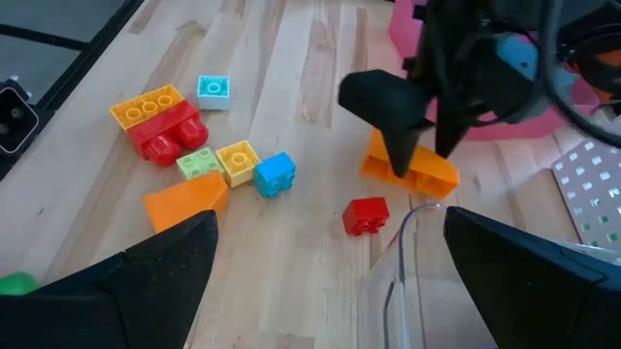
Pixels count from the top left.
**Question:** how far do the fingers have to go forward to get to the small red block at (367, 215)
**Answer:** 14.6 centimeters

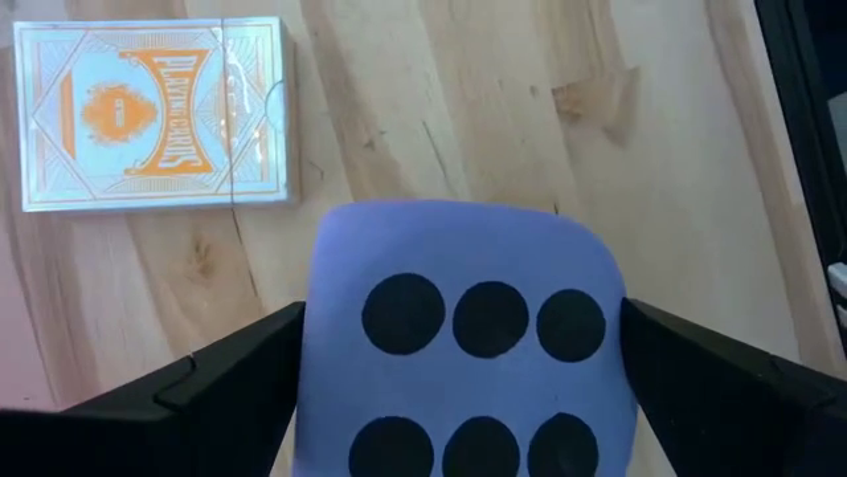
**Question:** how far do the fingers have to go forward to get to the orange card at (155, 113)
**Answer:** 5.0 centimeters

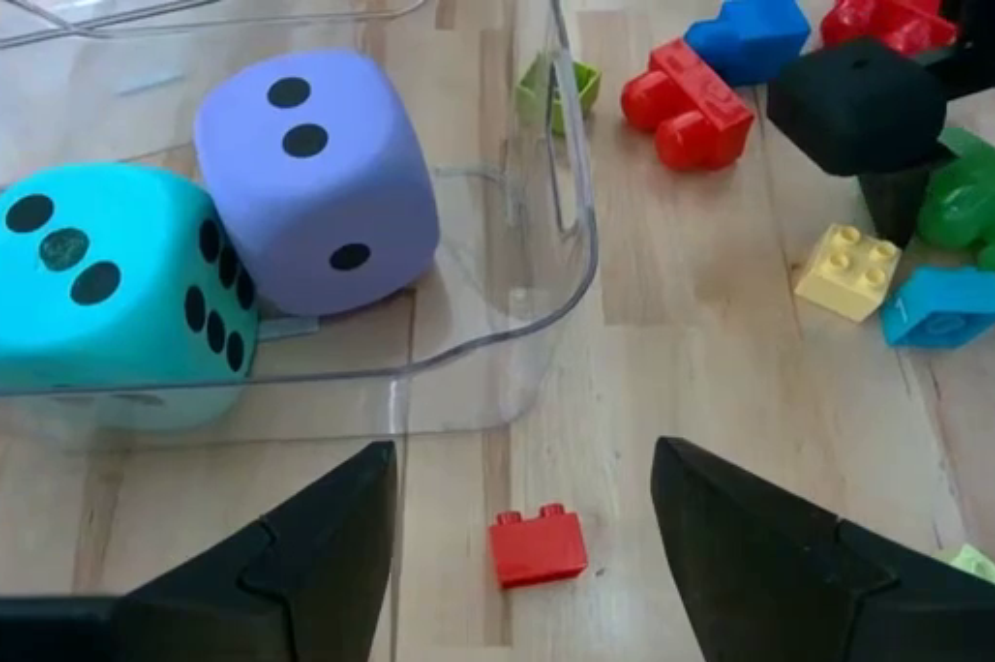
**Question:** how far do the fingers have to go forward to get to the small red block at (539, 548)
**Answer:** 8.4 centimeters

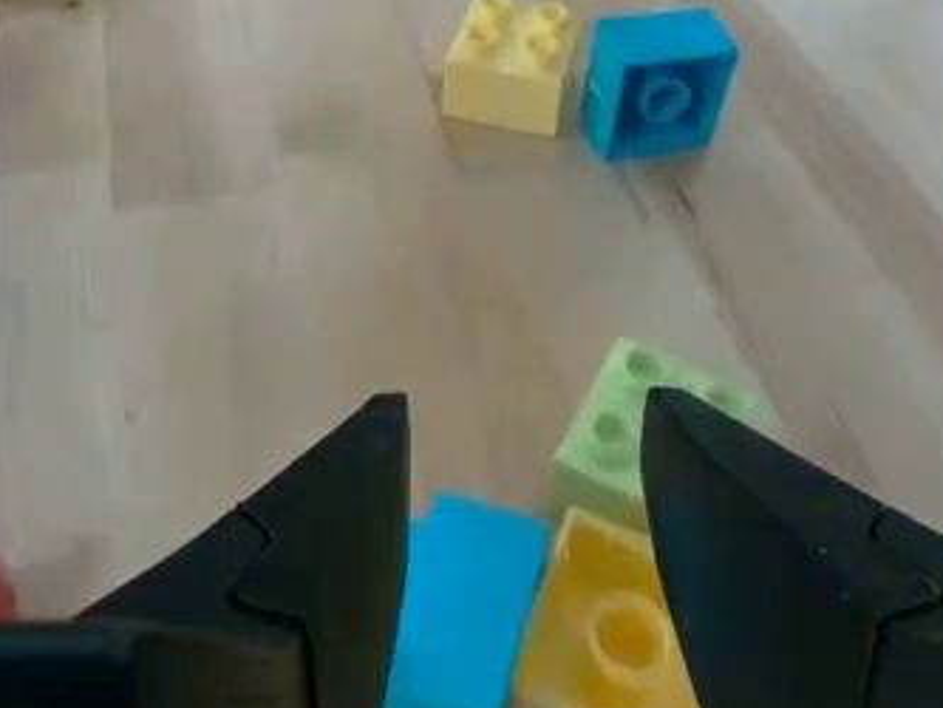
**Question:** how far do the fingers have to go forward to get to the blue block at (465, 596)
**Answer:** 1.4 centimeters

